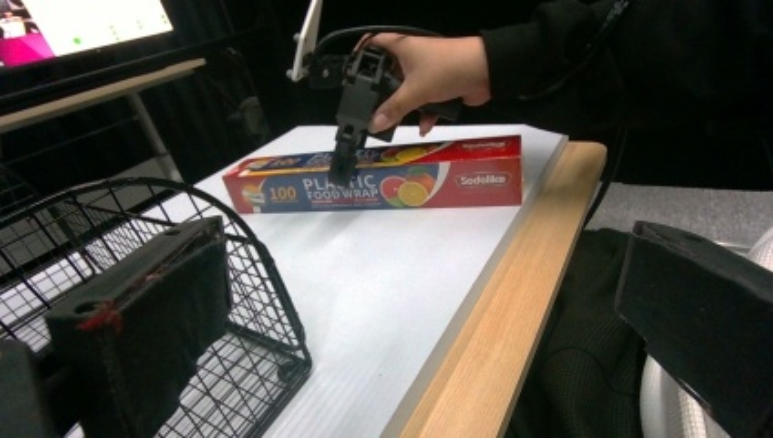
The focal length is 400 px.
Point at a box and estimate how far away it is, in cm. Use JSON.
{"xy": [460, 172], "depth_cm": 38.1}
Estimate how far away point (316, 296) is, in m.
0.322
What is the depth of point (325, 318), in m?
0.298
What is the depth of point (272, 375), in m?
0.257
